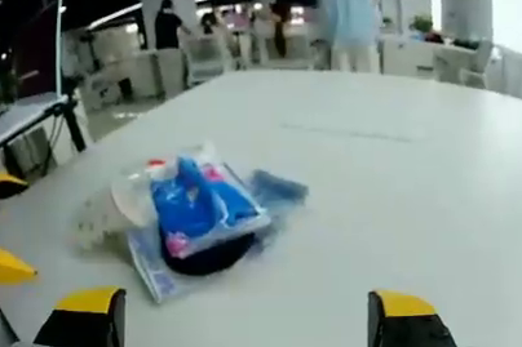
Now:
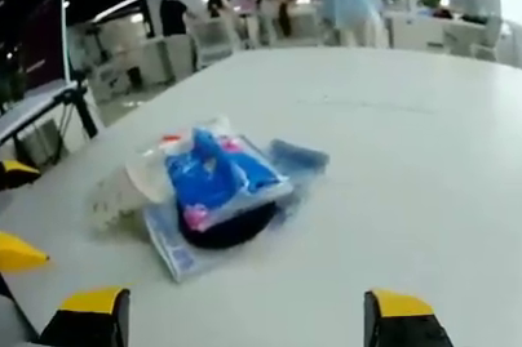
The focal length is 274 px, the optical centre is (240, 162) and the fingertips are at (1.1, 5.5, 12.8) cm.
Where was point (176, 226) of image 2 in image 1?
[158, 251]
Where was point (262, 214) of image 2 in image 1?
[240, 244]
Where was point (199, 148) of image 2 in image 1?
[183, 176]
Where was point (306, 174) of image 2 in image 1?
[285, 206]
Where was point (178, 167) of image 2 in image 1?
[163, 193]
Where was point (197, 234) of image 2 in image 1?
[177, 260]
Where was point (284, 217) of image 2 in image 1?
[262, 247]
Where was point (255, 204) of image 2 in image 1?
[233, 235]
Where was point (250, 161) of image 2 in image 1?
[230, 192]
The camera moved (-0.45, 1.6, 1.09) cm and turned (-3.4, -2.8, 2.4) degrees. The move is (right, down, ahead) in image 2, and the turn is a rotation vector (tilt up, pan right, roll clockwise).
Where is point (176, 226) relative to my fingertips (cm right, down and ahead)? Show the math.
Match in image 1: (158, 251)
Lens distortion: small
With the camera's turn undone = (158, 251) rotated by (3.4, 2.8, -2.4) degrees = (177, 235)
Shift in y = 235 - 226 = 9 px, too small to triangulate
Depth ≈ 28.7 cm
Right of the camera ≈ -7.0 cm
Down from the camera ≈ 6.9 cm
Offset = (right, down, depth) - fingertips = (-7.0, 6.9, 28.7) - (1.1, 5.5, 12.8) = (-8.1, 1.4, 15.9) cm
Would closing now pinch that exact spot? no
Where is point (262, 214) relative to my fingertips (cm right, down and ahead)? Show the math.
Match in image 1: (240, 244)
Lens distortion: too large to triangulate
Depth ≈ 26.5 cm
Right of the camera = (x - centre x) × depth / focal length = (262 - 240) × 26.5 / 274 = 2.1 cm
Down from the camera = (y - centre y) × depth / focal length = (214 - 162) × 26.5 / 274 = 5.0 cm
Offset = (right, down, depth) - fingertips = (2.1, 5.0, 26.5) - (1.1, 5.5, 12.8) = (1.0, -0.5, 13.7) cm
Would closing now pinch that exact spot? no
